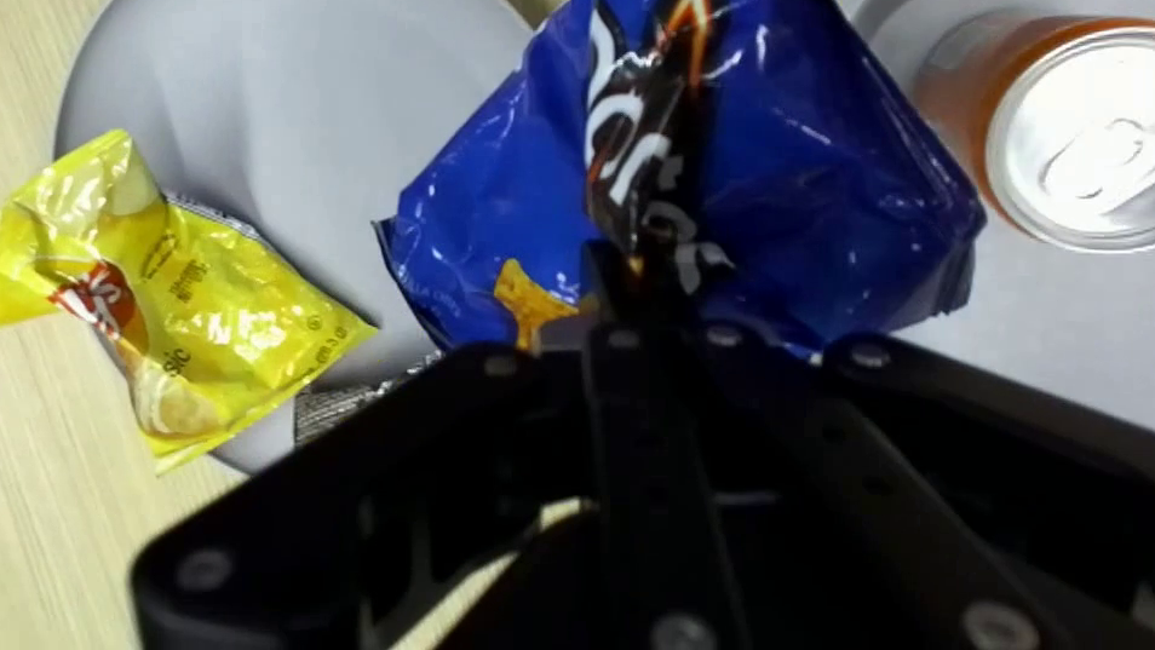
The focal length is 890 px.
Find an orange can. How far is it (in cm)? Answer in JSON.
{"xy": [1109, 130], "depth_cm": 21.0}
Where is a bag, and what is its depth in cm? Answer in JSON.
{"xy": [794, 177], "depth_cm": 14.4}
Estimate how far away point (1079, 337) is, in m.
0.318
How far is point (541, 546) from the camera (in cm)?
9.3
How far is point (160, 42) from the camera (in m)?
0.404
